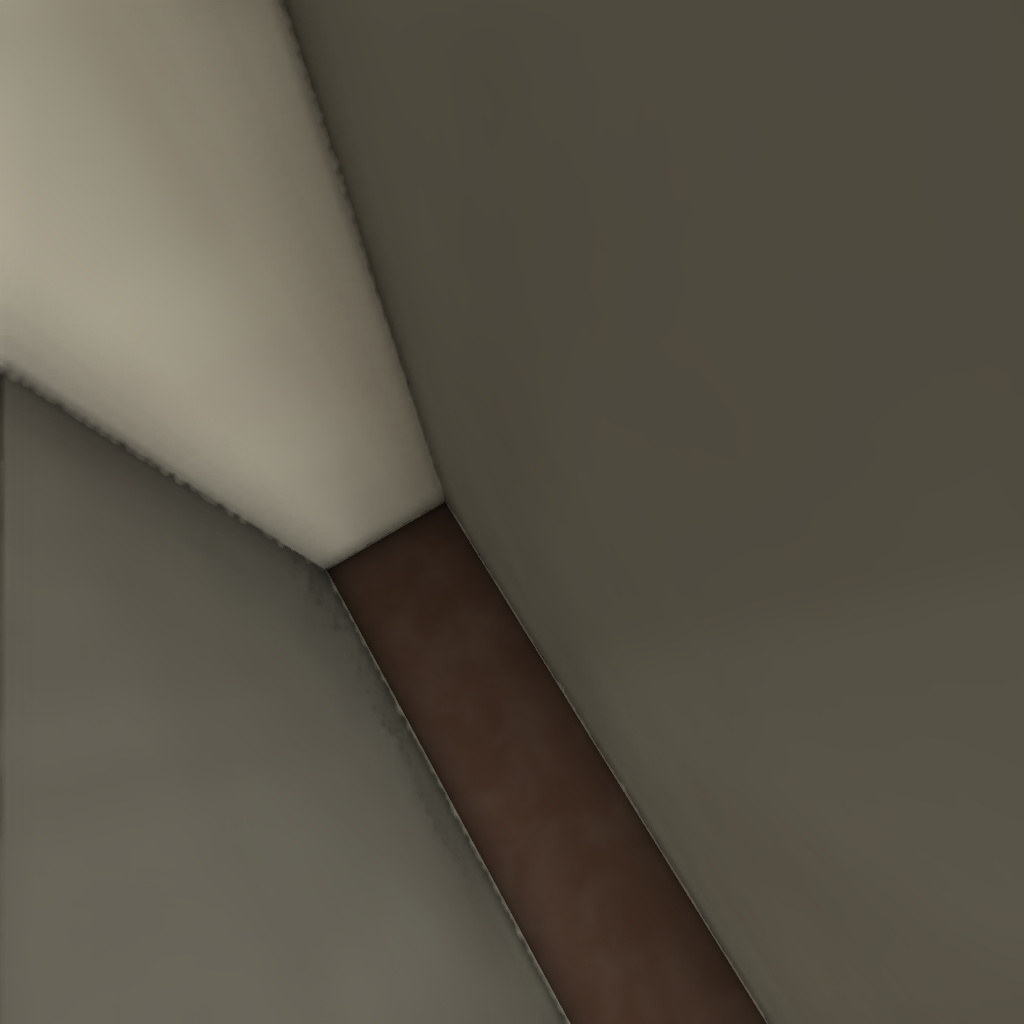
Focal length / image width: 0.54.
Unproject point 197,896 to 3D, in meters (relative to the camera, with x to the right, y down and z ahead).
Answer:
(-0.088, 0.108, 0.160)

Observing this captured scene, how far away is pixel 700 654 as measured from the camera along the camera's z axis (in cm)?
14.7

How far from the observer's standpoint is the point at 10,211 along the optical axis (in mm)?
179

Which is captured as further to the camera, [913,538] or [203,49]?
[203,49]

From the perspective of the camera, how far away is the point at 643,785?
0.403m

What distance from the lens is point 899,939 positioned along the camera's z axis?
0.422ft

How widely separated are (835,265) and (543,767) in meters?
0.574

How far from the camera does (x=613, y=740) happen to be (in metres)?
0.421

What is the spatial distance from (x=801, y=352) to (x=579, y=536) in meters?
0.133

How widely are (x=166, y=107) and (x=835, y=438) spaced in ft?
0.715

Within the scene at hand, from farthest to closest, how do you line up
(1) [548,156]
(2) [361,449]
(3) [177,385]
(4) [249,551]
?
(2) [361,449] > (4) [249,551] > (3) [177,385] > (1) [548,156]

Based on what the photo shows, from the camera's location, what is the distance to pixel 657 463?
0.110m

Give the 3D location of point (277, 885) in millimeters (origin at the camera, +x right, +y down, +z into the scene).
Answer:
(-82, 131, 200)

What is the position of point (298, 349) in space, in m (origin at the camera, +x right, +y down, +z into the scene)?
(-0.113, -0.086, 0.303)

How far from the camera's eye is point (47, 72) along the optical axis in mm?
156

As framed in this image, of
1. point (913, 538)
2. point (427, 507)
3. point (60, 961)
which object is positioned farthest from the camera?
point (427, 507)

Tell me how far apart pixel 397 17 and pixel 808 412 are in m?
0.108

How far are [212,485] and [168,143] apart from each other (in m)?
0.221

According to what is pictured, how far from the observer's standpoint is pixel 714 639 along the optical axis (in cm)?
13.3

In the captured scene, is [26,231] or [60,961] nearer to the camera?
[60,961]

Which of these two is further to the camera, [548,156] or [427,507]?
[427,507]

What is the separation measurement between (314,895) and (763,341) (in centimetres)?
25.0

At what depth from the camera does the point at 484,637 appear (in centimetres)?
59.4
